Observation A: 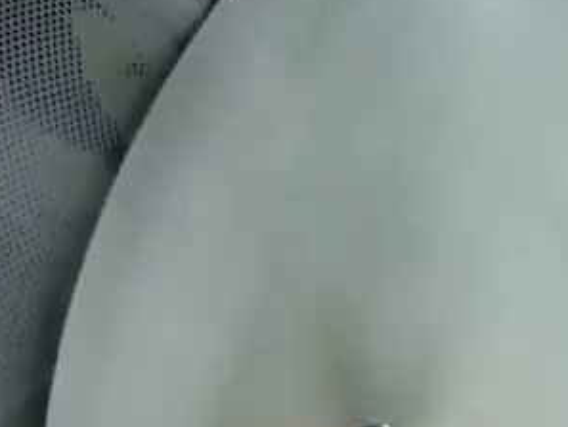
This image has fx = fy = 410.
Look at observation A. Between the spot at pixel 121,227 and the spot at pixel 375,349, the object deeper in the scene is the spot at pixel 121,227.
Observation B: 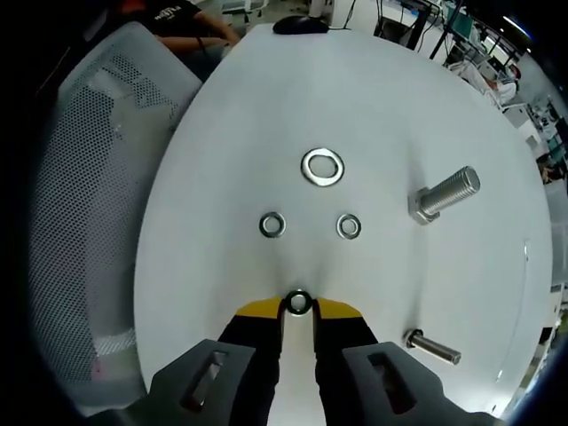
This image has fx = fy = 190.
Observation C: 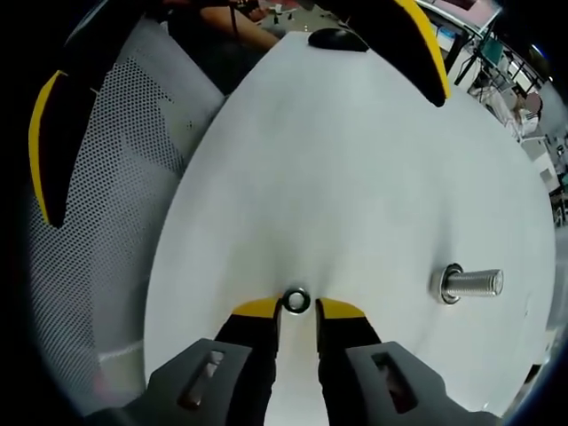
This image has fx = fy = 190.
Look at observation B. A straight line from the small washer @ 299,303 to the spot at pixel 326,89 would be 21.4 cm long.
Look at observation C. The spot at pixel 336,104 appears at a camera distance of 17.2 cm.
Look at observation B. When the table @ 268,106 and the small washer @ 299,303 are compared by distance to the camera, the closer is the small washer.
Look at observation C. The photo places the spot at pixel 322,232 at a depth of 13.5 cm.
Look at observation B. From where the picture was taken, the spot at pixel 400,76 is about 19.4 cm away.
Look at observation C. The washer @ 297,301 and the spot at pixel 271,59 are 30.5 cm apart.
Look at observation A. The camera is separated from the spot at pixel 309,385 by 12.7 cm.
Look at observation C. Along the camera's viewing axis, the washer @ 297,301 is 12.1 cm out.
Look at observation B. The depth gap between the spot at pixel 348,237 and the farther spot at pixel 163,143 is 3.4 cm.
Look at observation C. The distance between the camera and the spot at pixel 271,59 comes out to 20.6 cm.
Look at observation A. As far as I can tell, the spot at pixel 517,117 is 15.2 cm from the camera.
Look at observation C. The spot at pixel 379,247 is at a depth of 13.1 cm.
